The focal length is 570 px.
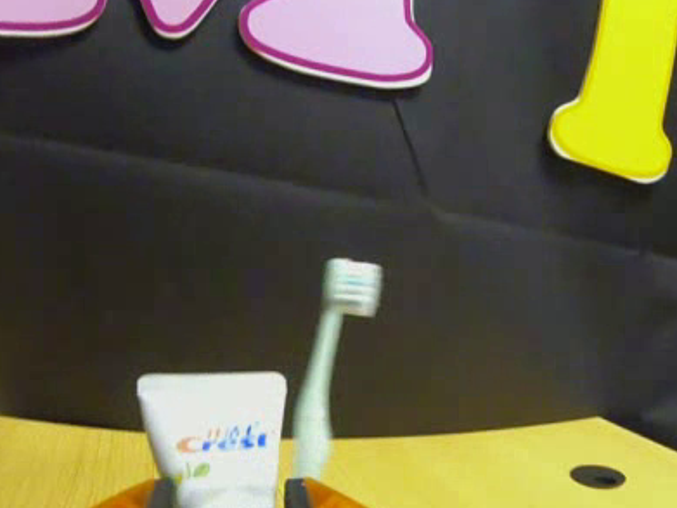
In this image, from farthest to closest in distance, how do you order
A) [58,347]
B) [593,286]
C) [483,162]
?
1. [593,286]
2. [483,162]
3. [58,347]

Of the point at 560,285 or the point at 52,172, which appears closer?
the point at 52,172

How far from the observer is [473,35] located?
41.3 cm

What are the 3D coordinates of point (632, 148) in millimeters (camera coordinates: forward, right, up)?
(472, 287, 110)

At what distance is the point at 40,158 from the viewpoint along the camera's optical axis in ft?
1.093

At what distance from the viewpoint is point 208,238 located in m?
0.391

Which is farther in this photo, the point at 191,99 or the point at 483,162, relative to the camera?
the point at 483,162

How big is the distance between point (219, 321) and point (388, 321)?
0.139m

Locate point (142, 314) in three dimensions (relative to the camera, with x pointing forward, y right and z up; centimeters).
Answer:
(39.0, -14.4, -5.2)

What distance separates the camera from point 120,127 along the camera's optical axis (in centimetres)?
34.8

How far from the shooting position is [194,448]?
14.7 centimetres

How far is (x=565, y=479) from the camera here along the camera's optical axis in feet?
1.292

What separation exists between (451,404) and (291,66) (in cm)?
35.3

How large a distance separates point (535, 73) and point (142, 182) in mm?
338

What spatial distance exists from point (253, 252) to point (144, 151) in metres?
0.115

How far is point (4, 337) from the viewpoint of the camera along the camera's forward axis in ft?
1.172

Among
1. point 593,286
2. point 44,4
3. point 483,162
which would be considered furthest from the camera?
point 593,286

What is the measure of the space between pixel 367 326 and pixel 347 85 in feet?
0.711

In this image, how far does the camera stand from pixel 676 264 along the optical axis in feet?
1.727

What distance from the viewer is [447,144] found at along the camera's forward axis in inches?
16.77

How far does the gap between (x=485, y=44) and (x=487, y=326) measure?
0.880 feet

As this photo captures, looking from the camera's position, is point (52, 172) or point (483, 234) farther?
point (483, 234)

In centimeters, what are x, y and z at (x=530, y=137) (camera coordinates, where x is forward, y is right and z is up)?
(44.5, 16.7, 10.9)
